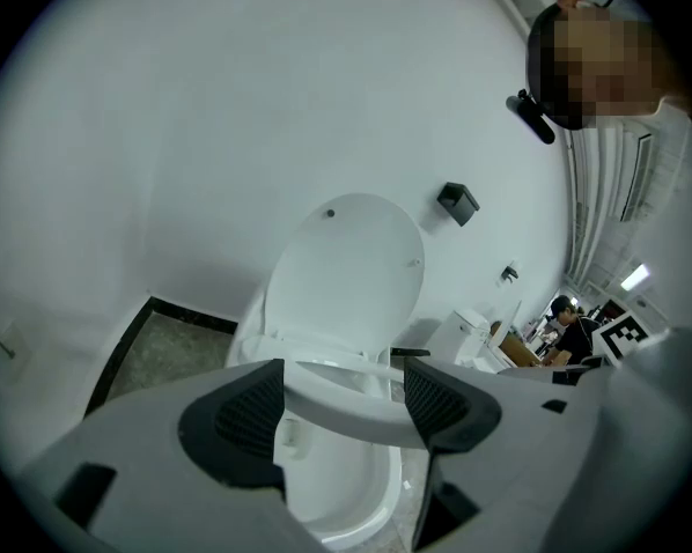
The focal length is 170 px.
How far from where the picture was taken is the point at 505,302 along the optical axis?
60.75 inches

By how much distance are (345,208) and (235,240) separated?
0.451m

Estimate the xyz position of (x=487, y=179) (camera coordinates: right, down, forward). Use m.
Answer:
(0.745, -0.507, 0.700)

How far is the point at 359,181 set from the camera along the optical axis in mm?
577

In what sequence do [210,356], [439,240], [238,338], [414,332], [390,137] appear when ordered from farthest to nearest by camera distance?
[414,332], [439,240], [210,356], [390,137], [238,338]

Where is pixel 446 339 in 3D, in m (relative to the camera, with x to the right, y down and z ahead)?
(0.593, 0.375, 0.925)

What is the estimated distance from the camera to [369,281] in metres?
0.422

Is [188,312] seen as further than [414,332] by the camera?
No

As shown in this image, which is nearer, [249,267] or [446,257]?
[249,267]

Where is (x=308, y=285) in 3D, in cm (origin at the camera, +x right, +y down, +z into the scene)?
(-8.2, 1.9, 37.7)

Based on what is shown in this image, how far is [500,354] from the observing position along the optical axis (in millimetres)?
1222

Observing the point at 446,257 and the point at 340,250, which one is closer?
the point at 340,250

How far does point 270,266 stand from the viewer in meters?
0.655

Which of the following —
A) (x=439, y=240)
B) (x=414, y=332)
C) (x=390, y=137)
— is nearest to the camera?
(x=390, y=137)

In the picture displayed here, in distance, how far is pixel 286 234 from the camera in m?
0.608

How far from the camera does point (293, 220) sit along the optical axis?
59.0 cm

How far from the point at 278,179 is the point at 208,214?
26.9 cm

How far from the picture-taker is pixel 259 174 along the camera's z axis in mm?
477

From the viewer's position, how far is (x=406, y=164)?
58.3 centimetres

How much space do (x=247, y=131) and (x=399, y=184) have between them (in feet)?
1.844

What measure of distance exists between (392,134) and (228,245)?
0.716 meters

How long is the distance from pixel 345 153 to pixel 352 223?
0.335 meters

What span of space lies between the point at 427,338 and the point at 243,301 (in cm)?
134.9
